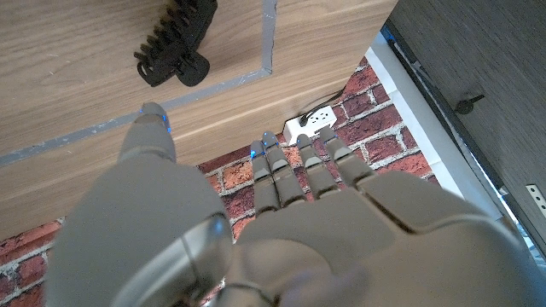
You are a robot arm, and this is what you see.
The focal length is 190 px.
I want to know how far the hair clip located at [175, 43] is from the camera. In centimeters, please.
Roughly 17.0 centimeters.
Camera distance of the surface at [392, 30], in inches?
Roughly 60.8 inches.
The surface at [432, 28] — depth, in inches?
Roughly 49.4 inches.
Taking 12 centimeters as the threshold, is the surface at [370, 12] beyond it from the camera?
Yes.
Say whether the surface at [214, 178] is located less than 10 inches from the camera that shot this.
No.
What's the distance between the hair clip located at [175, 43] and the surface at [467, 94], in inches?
Roughly 66.4 inches.
